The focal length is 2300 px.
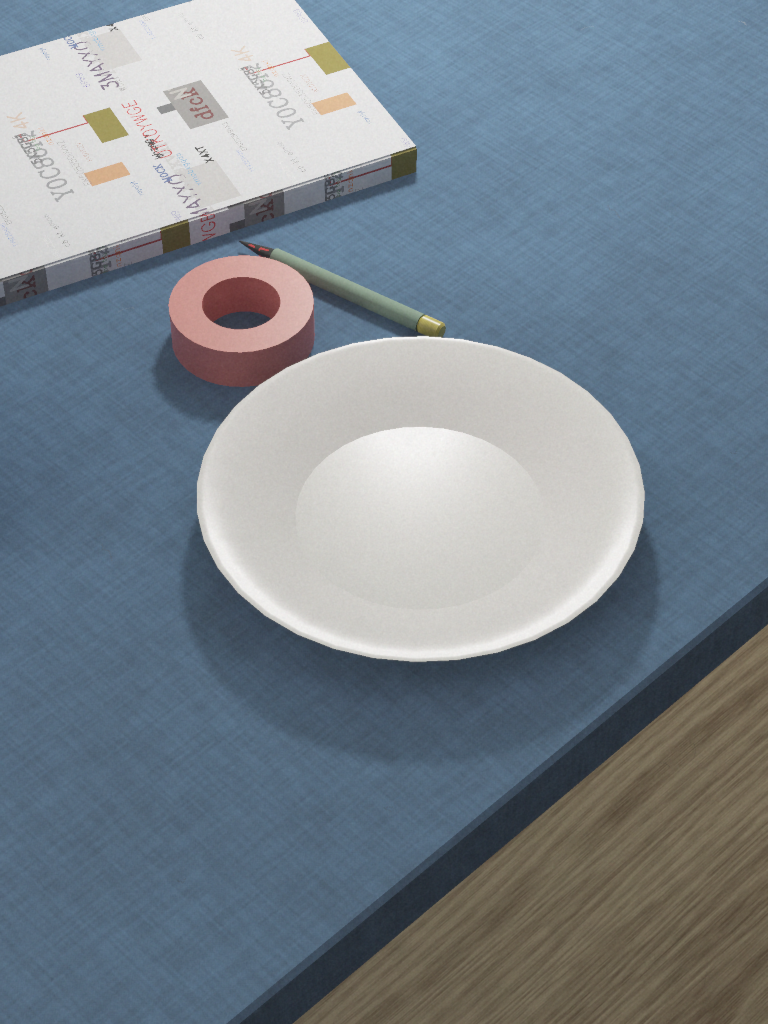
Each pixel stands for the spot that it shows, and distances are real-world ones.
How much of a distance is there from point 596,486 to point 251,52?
0.311 meters

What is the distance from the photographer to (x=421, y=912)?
788 mm

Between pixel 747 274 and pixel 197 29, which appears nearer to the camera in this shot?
pixel 747 274

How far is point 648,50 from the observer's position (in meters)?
1.084

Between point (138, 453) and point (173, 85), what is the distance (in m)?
0.221

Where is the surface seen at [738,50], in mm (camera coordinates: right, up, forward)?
(167, 218, 1083)

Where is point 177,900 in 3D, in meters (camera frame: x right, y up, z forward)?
(-0.068, -0.129, 0.761)

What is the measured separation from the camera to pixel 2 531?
874mm

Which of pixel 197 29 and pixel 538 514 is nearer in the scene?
pixel 538 514

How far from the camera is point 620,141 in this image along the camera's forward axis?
3.400ft

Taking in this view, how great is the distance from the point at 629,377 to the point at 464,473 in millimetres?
90

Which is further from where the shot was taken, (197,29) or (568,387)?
(197,29)

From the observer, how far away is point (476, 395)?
909 mm

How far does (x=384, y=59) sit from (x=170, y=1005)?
1.676 feet

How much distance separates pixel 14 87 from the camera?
3.420ft

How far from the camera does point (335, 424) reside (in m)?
0.902

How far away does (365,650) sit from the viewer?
81.0 centimetres
